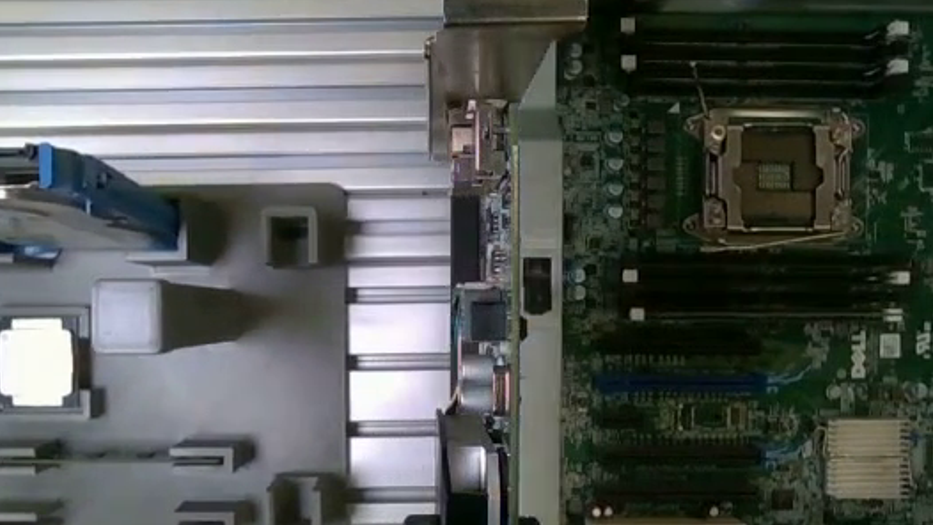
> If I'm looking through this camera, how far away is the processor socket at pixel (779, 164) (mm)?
387 mm
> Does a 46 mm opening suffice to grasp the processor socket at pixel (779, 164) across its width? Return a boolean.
False
